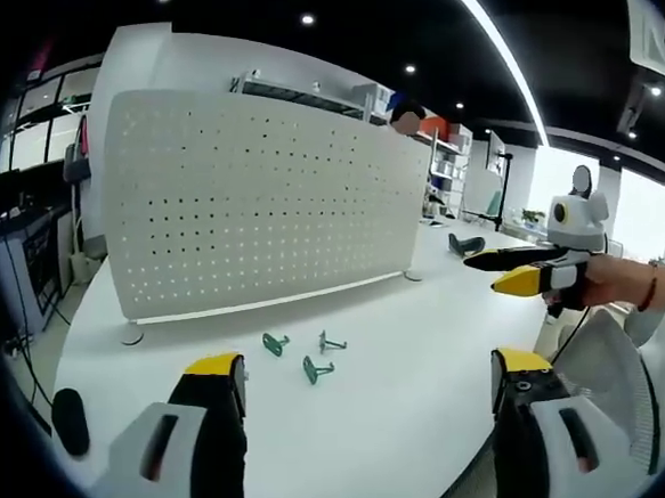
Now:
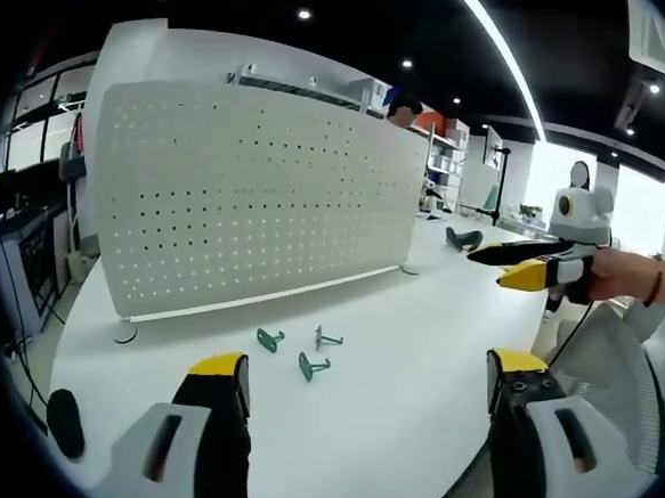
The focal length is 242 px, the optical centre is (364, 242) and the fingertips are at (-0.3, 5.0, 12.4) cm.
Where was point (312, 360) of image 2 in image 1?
[316, 363]
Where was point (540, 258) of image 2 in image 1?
[534, 264]
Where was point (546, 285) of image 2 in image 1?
[540, 291]
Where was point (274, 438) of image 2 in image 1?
[277, 438]
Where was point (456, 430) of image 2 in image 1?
[457, 434]
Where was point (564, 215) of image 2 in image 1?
[559, 223]
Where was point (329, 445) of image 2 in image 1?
[332, 445]
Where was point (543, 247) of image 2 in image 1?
[538, 254]
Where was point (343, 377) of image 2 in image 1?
[347, 381]
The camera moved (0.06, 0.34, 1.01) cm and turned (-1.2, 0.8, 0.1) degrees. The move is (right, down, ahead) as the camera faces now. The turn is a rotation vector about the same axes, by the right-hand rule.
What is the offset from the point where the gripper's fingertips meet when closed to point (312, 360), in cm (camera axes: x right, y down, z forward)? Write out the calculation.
In image 1: (316, 363)
Lens distortion: too large to triangulate
Depth by eye: about 30.5 cm
Right of the camera: about -7.2 cm
Down from the camera: about 16.5 cm
Offset = (right, down, depth) - fingertips = (-7.2, 16.5, 30.5) - (-0.3, 5.0, 12.4) = (-6.9, 11.5, 18.1) cm
Between the fingers? no
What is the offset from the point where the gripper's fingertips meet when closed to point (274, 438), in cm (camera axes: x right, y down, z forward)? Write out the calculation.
In image 1: (277, 438)
Lens distortion: too large to triangulate
Depth by eye: about 17.5 cm
Right of the camera: about -9.3 cm
Down from the camera: about 20.2 cm
Offset = (right, down, depth) - fingertips = (-9.3, 20.2, 17.5) - (-0.3, 5.0, 12.4) = (-9.0, 15.2, 5.1) cm
Between the fingers? no
